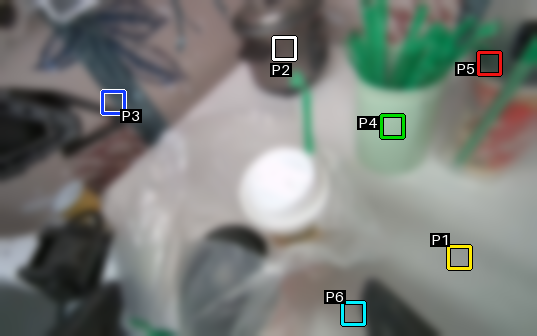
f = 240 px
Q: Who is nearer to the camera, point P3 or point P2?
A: Point P2.
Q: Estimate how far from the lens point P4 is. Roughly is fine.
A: 14 inches.
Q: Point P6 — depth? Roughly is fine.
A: 13 inches.
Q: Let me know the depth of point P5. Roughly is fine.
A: 11 inches.
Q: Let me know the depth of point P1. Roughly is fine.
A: 13 inches.
